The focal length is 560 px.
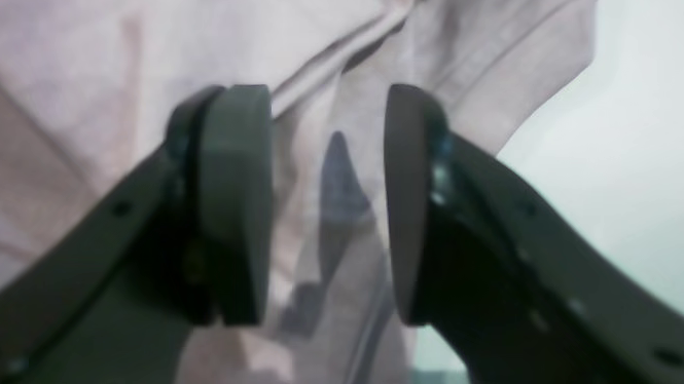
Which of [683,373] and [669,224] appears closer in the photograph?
[683,373]

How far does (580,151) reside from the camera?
7.55 inches

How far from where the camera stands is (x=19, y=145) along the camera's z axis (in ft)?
0.514

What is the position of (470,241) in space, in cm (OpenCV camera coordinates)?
(1.8, 0.7, 7.9)

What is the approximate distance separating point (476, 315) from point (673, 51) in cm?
15.6

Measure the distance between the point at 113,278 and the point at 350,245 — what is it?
0.101 metres

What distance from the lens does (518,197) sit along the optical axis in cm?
8.0

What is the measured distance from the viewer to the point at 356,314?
16.9 cm

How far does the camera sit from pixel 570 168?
0.193 metres

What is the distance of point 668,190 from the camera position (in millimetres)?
197

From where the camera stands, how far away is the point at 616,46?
0.186 metres

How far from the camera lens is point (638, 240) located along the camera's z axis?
200mm

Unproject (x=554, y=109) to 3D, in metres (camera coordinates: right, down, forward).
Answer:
(0.072, -0.028, 0.188)

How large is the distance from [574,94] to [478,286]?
0.431 feet

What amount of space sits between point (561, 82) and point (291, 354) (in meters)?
0.116

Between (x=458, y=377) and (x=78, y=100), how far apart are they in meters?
0.153

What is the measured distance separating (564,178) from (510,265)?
0.443ft

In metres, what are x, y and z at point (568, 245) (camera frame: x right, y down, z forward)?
(0.029, 0.007, 0.072)

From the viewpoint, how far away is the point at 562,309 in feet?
0.205
